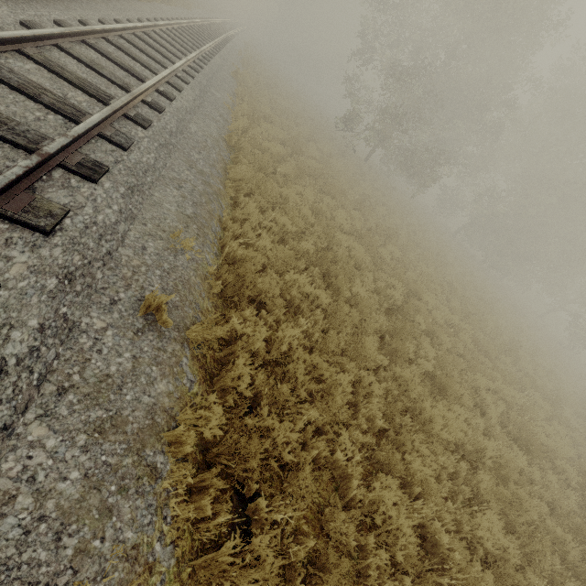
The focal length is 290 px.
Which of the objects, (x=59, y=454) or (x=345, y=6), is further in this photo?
(x=345, y=6)

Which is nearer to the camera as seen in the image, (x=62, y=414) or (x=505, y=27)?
(x=62, y=414)

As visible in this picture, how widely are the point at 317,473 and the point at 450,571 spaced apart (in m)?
1.99

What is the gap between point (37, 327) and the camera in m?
2.35

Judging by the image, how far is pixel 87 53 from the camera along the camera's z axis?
620 cm

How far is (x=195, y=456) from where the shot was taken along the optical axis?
2.87 metres

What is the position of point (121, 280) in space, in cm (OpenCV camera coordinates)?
(-189, -14, 323)

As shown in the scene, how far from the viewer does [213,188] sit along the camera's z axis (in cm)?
616

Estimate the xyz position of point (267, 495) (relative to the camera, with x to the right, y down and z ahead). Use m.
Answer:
(-0.26, 2.08, 3.01)

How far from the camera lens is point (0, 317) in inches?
86.7

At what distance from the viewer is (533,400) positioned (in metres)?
9.95

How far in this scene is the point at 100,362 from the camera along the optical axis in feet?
8.41

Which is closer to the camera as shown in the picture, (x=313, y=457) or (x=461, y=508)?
(x=313, y=457)

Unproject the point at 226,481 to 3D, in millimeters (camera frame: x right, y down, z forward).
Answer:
(-655, 1858, 2893)

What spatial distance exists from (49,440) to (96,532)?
26.9 inches

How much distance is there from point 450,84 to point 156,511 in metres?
30.3

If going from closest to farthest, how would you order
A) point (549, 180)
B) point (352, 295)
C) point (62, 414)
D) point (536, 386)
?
point (62, 414) < point (352, 295) < point (536, 386) < point (549, 180)

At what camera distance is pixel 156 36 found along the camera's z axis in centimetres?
1073

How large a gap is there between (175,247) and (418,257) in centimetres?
1340

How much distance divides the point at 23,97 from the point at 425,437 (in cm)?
811

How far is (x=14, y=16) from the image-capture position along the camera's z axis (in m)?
5.32

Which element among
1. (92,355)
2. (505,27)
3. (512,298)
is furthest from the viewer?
(512,298)

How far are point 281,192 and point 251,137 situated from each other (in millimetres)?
2656
